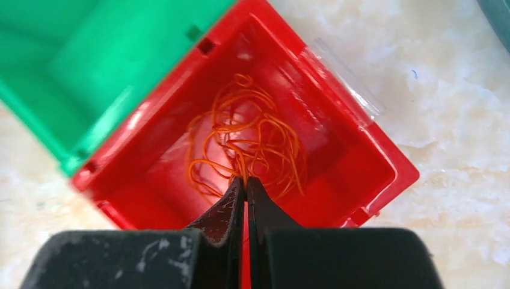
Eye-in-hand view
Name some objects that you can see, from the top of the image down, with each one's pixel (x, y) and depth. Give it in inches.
green plastic bin: [71, 71], 8.5 in
red plastic bin: [137, 178], 8.2 in

